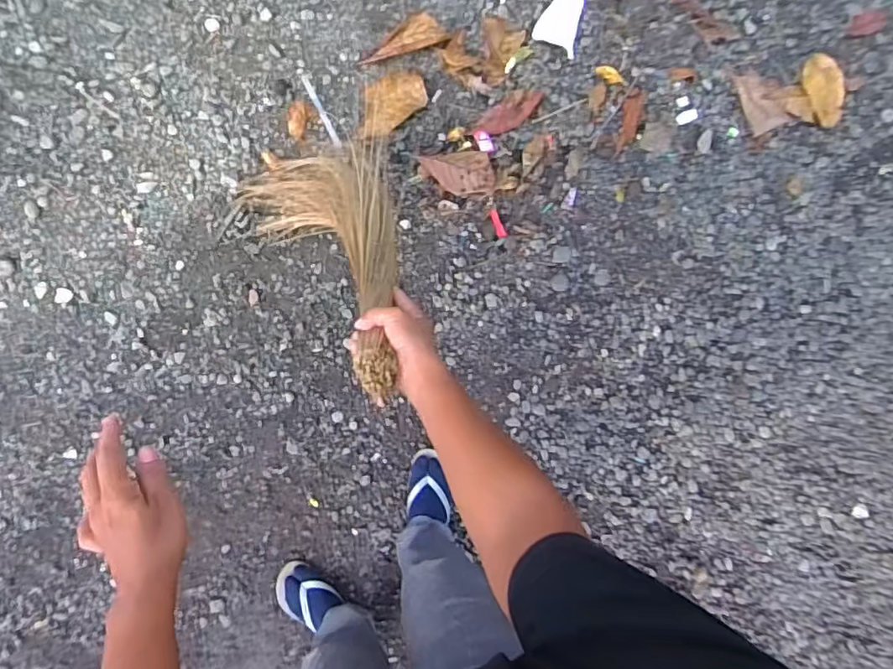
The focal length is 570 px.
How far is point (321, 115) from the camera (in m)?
1.21
